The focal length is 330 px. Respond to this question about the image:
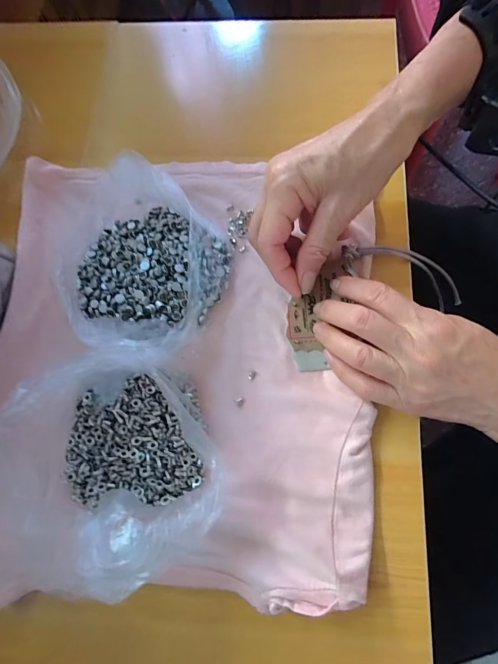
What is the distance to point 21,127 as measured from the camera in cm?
36.6

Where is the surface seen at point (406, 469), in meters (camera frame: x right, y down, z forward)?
(0.108, 0.093, 0.217)

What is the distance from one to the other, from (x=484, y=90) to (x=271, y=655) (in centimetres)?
38.3

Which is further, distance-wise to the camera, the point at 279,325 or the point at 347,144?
the point at 279,325

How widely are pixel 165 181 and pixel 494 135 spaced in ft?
0.76

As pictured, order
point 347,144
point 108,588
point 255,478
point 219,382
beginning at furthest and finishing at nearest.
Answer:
point 219,382 → point 255,478 → point 347,144 → point 108,588

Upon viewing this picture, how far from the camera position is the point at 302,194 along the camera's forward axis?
0.701 ft

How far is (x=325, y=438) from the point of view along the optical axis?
22.3 cm

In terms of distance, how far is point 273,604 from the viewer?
191mm

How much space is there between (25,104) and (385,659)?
1.830ft

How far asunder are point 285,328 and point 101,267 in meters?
0.15

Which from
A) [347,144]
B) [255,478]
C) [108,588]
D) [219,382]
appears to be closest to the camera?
[108,588]

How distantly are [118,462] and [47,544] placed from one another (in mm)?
55

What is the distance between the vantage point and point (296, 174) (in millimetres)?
207

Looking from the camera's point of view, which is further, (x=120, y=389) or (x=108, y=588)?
(x=120, y=389)

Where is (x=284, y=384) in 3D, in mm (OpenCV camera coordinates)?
(27, 38, 242)

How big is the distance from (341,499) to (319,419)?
52 mm

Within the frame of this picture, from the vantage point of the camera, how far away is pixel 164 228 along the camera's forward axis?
0.919 ft

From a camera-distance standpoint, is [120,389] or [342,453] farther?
[120,389]

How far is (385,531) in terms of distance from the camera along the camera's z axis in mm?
210

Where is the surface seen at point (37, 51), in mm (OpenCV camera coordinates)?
(-221, -297, 380)

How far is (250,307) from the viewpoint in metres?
0.26

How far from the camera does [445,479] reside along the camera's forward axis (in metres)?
0.38
